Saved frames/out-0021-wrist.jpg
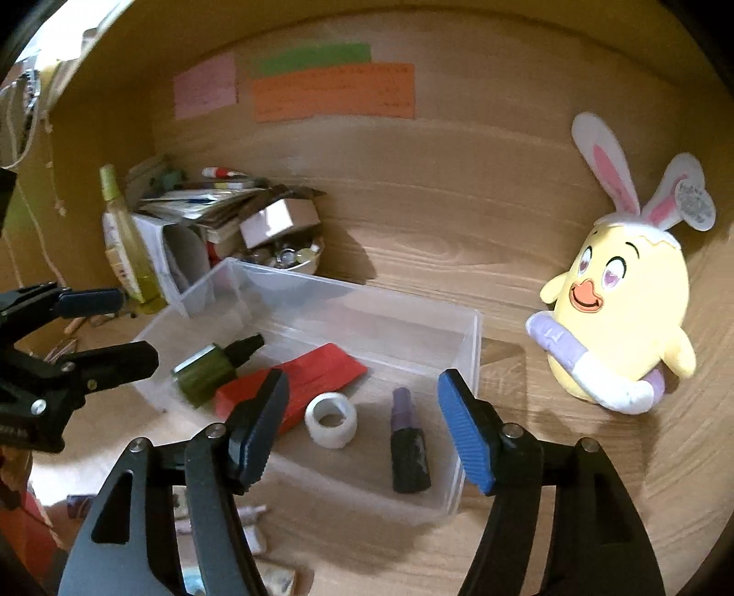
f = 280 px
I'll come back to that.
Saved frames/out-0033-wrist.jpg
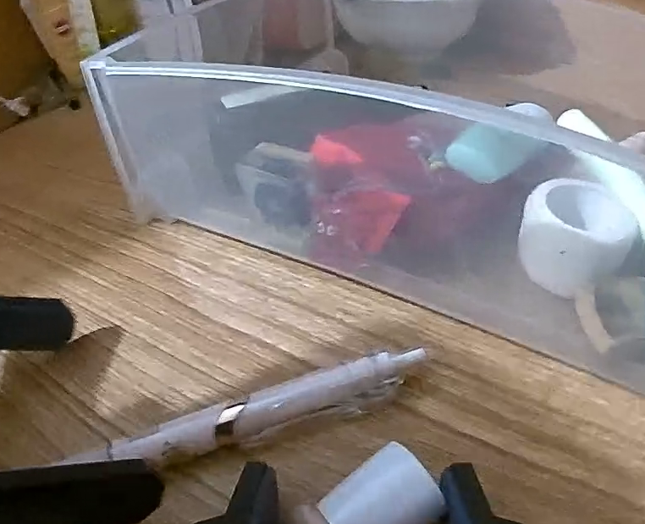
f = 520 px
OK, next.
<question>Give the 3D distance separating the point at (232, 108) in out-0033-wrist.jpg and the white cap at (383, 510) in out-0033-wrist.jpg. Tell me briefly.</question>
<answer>Just about 4.6 in.</answer>
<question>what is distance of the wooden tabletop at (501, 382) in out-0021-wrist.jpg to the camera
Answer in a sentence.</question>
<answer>I'd say 9.6 in.</answer>
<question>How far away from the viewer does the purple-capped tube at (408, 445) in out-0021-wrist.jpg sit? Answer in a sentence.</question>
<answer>That's 6.9 in.</answer>
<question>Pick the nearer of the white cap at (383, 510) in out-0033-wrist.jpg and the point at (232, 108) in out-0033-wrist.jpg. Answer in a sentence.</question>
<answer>It's the white cap at (383, 510) in out-0033-wrist.jpg.</answer>
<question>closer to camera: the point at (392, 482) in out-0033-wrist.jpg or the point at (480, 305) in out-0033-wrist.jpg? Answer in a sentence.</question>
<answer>The point at (392, 482) in out-0033-wrist.jpg sits closer.</answer>
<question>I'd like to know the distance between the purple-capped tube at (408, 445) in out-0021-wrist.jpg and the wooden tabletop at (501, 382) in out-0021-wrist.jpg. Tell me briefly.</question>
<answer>Straight line: 4.9 in.</answer>
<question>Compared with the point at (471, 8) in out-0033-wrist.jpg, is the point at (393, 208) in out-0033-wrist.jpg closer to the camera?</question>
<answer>yes</answer>
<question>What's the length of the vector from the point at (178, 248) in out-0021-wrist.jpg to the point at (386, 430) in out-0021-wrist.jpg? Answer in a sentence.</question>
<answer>My estimate is 11.4 in.</answer>
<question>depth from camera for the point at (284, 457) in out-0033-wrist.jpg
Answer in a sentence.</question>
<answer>That's 5.2 in.</answer>
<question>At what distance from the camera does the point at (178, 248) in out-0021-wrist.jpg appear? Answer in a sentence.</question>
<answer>It's about 10.7 in away.</answer>
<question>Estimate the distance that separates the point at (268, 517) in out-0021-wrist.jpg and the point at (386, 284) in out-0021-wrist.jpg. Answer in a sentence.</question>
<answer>That's roughly 12.1 in.</answer>
